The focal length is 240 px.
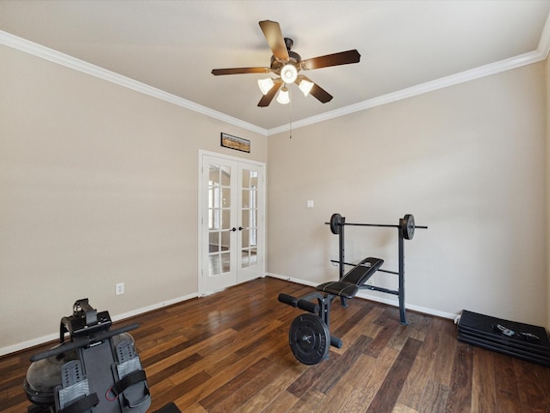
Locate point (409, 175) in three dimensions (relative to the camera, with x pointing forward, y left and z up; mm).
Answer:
(2898, -1638, 376)

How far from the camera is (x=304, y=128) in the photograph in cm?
395

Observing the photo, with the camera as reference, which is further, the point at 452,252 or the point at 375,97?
the point at 375,97

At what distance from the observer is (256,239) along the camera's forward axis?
431 centimetres

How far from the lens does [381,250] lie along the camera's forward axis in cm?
313

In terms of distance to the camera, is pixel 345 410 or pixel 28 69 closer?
pixel 345 410

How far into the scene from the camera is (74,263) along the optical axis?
2475 millimetres

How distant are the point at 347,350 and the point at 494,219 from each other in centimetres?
197

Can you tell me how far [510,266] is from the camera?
2300mm

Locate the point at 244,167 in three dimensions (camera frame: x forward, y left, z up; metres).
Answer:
(4.09, 0.51, 0.65)

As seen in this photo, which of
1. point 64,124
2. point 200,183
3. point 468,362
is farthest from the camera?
point 200,183

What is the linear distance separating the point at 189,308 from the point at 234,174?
2020 millimetres

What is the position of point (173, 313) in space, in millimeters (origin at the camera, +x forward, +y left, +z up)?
(2913, 1194, -1269)

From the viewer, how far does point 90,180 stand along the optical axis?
8.40 feet

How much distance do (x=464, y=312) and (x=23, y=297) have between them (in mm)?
4222

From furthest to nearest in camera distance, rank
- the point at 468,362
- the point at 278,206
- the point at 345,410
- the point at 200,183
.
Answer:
the point at 278,206
the point at 200,183
the point at 468,362
the point at 345,410

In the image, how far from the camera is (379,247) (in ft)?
10.3

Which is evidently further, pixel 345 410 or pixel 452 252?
pixel 452 252

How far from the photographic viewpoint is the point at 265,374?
1.83m

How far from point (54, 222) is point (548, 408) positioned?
4.06 meters

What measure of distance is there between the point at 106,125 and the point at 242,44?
1.70 meters

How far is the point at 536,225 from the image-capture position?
219cm

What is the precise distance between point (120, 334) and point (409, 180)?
309cm
